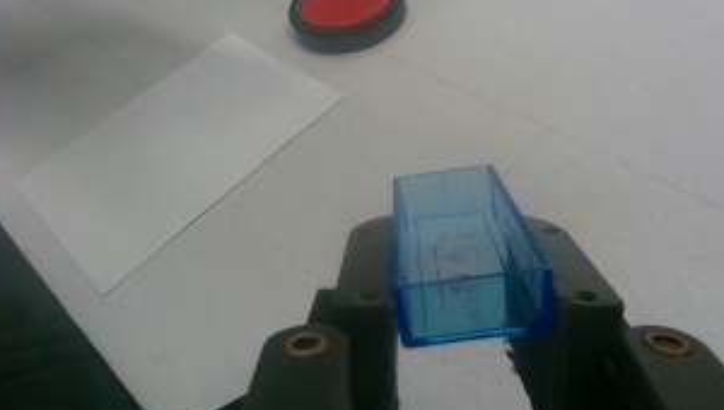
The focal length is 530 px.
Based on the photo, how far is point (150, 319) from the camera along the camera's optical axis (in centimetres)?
22.0

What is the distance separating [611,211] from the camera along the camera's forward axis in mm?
203

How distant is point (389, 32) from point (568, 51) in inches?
3.86

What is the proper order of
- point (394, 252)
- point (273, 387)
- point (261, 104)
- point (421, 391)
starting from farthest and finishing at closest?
point (261, 104) > point (421, 391) > point (394, 252) > point (273, 387)

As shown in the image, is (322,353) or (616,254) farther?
(616,254)

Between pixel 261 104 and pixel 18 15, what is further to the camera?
pixel 18 15

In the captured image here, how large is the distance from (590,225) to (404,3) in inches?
6.80

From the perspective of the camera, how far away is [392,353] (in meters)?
0.08

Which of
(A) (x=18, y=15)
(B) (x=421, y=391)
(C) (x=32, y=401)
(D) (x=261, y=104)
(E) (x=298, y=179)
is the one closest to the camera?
(B) (x=421, y=391)

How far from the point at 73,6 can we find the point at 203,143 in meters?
0.20

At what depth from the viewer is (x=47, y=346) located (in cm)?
22.2

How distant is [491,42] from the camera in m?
0.28

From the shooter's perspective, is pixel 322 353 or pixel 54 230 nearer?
pixel 322 353

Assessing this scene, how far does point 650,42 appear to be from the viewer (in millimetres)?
256

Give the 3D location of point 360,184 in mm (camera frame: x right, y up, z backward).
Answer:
(0, 9, -240)

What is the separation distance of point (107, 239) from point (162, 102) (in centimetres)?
9.3

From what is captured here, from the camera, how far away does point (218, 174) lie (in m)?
0.26

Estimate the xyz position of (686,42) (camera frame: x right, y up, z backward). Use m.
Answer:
(0.162, 0.081, -0.251)

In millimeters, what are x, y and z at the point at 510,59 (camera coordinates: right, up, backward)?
(77, 76, -270)

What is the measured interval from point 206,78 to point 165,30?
0.07 m

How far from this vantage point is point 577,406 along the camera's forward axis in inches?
2.90

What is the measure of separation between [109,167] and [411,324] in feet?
0.81

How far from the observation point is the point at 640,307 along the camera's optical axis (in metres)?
0.18
